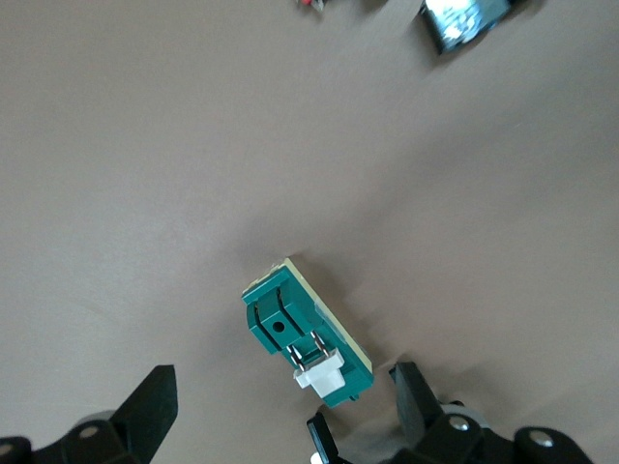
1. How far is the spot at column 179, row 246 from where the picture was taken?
309mm.
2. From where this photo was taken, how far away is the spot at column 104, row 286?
326mm.
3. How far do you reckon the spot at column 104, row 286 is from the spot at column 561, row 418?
410mm.
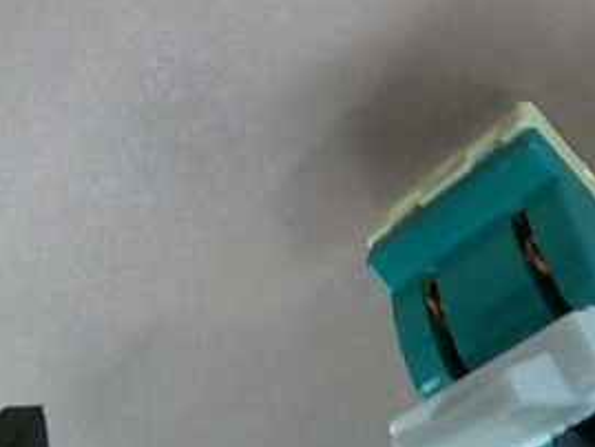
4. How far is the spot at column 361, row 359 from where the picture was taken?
212mm.
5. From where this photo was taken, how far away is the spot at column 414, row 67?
179mm.
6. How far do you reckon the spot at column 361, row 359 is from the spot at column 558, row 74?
84mm.
